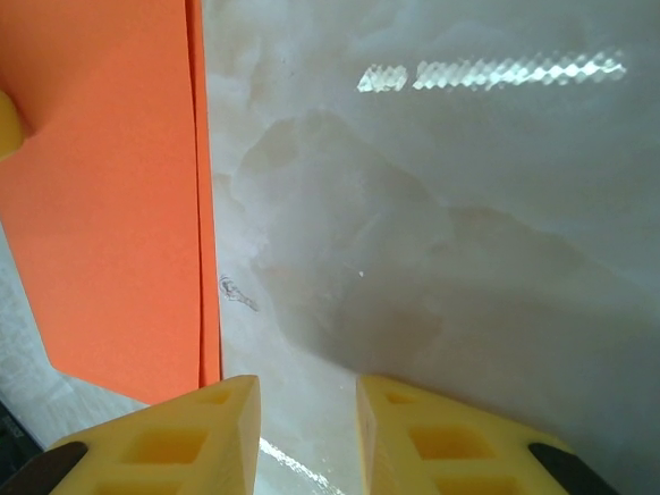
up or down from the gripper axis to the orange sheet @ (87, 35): up
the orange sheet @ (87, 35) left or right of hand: left
